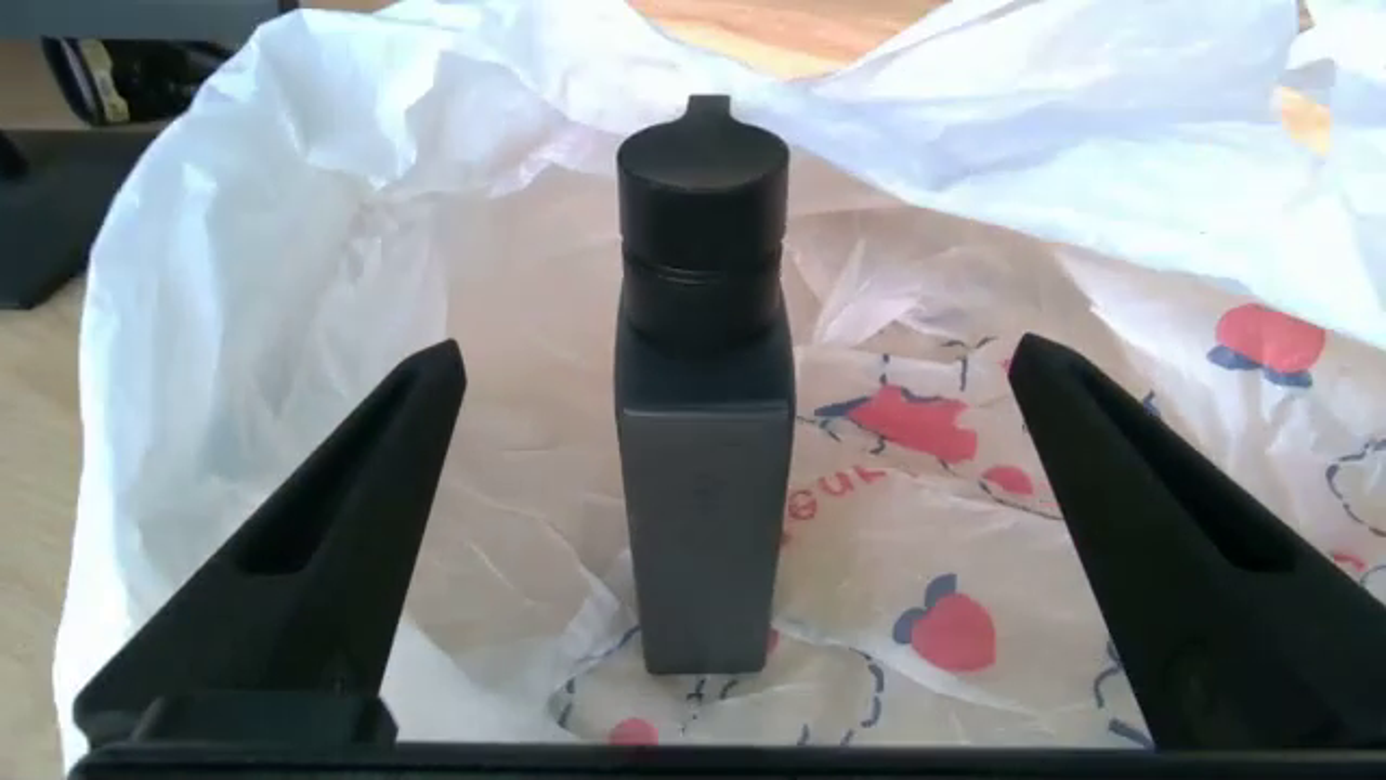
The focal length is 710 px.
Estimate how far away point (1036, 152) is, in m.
0.138
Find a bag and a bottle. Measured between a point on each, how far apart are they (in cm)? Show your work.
Bag: pixel (323, 261), depth ≈ 14.8 cm
Bottle: pixel (702, 479), depth ≈ 13.6 cm
Difference in the image plane ≈ 9.1 cm
Depth difference = 14.8 - 13.6 = 1.2 cm
Straight-line distance = sqrt(difference in the image plane^2 + depth difference^2) = sqrt(9.1^2 + 1.2^2) = 9.2 cm
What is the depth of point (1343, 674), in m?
0.064
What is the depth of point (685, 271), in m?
0.124
